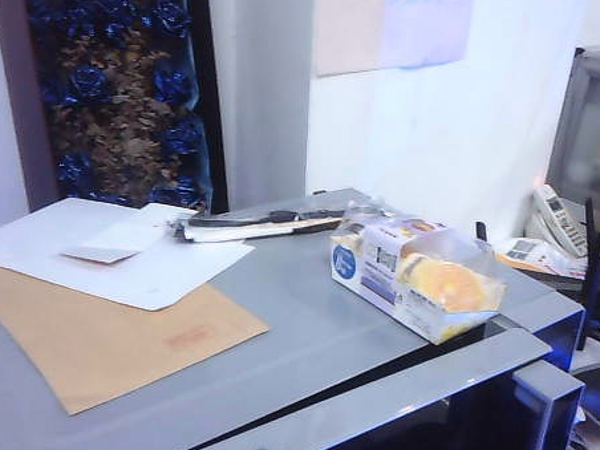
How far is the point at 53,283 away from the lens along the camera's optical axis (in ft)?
1.59

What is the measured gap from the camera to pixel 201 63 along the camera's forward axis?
763mm

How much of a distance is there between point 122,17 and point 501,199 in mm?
745

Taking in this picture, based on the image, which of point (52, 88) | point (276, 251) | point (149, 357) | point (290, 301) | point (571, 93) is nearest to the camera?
point (149, 357)

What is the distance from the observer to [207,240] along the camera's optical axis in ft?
1.84

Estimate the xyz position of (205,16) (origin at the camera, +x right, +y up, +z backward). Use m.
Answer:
(-0.117, 0.257, -0.751)

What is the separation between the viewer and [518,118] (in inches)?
41.98

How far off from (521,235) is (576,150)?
0.843 ft

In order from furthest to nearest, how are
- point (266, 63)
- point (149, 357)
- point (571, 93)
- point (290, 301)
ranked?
point (571, 93) > point (266, 63) > point (290, 301) > point (149, 357)

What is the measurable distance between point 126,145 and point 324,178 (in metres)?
0.27

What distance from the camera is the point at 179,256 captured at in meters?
0.53

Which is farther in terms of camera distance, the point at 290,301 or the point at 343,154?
the point at 343,154

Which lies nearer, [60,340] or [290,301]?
[60,340]

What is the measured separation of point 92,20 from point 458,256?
1.631 ft

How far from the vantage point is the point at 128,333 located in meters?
0.43

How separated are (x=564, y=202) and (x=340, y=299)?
90.1cm

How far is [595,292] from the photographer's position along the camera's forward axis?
2.552 feet

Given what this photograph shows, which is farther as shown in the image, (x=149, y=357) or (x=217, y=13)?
(x=217, y=13)

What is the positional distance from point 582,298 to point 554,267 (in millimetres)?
269

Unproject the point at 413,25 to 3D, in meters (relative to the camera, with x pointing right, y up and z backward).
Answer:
(0.159, 0.278, -0.834)

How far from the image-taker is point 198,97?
771 mm

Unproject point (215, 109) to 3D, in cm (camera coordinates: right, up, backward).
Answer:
(-10.7, 14.8, -77.5)

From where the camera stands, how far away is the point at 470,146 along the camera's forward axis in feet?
3.33
